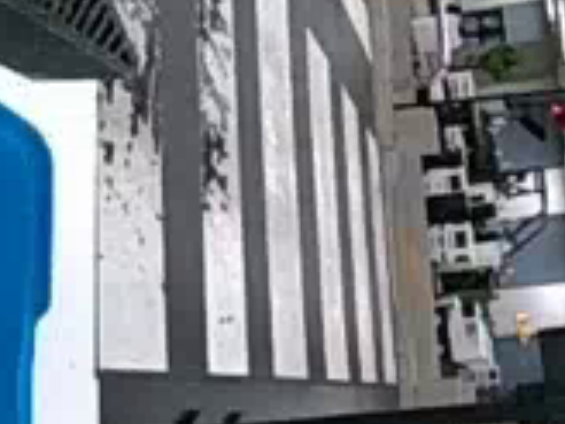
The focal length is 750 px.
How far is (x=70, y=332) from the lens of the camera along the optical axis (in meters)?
0.656

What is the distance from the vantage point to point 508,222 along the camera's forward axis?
10.099m

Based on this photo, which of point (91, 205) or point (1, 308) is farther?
point (91, 205)

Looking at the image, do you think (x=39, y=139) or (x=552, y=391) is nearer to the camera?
(x=39, y=139)

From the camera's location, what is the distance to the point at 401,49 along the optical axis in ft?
25.496

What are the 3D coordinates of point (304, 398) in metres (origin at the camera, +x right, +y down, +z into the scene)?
(0.122, 0.965, 3.847)

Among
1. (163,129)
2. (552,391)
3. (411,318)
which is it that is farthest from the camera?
(411,318)

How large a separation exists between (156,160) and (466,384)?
19.887ft

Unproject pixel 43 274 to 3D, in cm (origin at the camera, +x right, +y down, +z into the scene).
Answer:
(-15.1, 4.1, 50.9)

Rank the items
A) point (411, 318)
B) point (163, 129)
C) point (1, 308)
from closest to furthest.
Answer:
point (1, 308) → point (163, 129) → point (411, 318)

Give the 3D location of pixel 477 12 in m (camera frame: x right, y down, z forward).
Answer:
(2.515, -2.571, 9.561)

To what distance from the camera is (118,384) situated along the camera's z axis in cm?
219.5

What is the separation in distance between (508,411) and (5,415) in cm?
130.6

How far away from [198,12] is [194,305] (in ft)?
3.941

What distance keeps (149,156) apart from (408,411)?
1332 millimetres

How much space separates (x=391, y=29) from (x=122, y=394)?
612.3 cm

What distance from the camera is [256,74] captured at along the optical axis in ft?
12.402

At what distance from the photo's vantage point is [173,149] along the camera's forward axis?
276.6 cm

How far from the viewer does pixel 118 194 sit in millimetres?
2351

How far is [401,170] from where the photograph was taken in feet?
25.361

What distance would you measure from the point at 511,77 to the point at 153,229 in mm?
7751

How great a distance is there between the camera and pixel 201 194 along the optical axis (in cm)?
293.5
